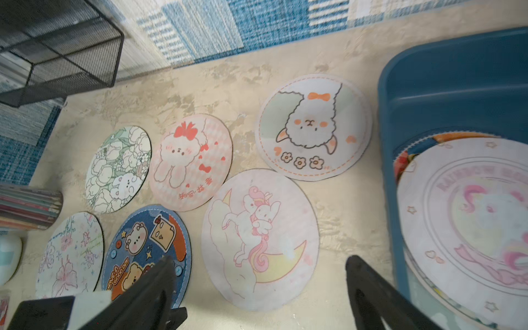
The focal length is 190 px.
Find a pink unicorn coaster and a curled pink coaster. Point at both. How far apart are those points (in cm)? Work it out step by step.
Pink unicorn coaster: at (259, 233), depth ≈ 27.3 cm
Curled pink coaster: at (191, 156), depth ≈ 35.1 cm
Gap in the image plane ≈ 16.8 cm
Depth gap = 35.1 - 27.3 = 7.8 cm
Straight-line distance = √(gap in the image plane² + depth gap²) = √(16.8² + 7.8²) = 18.5 cm
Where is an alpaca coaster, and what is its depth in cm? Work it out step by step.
Pixel: (314, 123)
Edge pixels: (262, 107), (366, 147)
Span in pixels = √((366 - 262)² + (147 - 107)²) = 111 px
Real span ≈ 17.8 cm
Distance = focal length × real span / span in pixels = 190 × 17.8 / 111 = 30.5 cm
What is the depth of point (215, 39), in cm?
40.4
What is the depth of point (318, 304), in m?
0.228
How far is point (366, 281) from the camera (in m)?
0.079
